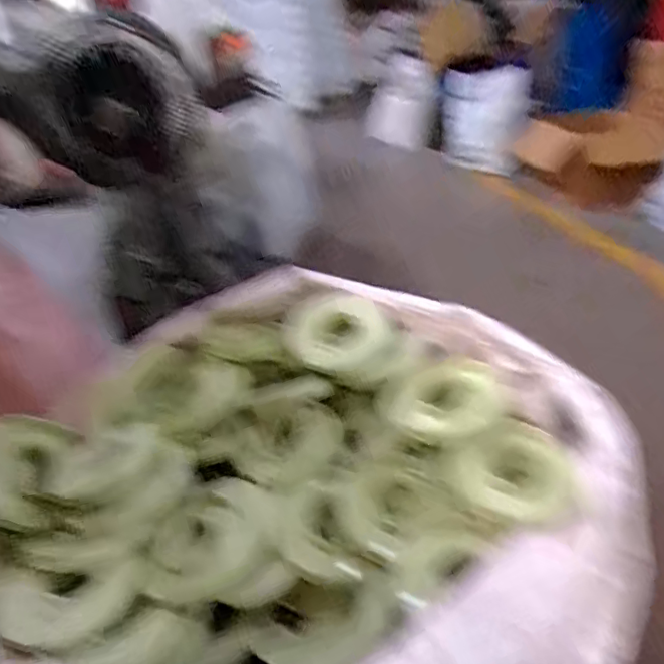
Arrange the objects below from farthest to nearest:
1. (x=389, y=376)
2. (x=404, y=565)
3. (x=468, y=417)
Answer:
(x=389, y=376) → (x=468, y=417) → (x=404, y=565)

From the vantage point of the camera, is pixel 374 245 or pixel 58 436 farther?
pixel 374 245

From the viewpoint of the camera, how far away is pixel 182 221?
1660 millimetres

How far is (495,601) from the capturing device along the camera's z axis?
49.7cm

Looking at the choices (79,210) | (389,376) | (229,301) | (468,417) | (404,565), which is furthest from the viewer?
(79,210)

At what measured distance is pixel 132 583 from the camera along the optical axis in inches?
23.68

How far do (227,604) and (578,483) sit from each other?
15.28 inches

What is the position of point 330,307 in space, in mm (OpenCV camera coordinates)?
(-2, -34, 772)

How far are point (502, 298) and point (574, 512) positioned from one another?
1.663 metres

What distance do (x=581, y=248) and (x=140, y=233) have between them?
4.653ft

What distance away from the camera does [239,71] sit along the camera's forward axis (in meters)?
1.888

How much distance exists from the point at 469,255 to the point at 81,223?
130.9cm

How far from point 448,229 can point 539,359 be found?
4.915ft

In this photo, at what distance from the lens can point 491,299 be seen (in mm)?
2172

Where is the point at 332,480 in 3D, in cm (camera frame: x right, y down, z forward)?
(0.1, 17.5, 66.4)

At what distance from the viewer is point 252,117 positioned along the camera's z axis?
181.1 centimetres

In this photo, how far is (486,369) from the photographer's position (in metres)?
0.682

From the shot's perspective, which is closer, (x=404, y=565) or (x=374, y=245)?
(x=404, y=565)

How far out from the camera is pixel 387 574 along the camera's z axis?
1.862ft

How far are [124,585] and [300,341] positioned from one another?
0.351 meters

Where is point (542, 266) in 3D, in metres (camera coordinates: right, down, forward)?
(0.744, -0.233, 2.003)

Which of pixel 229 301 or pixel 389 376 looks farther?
pixel 229 301

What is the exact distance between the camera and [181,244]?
1744 millimetres
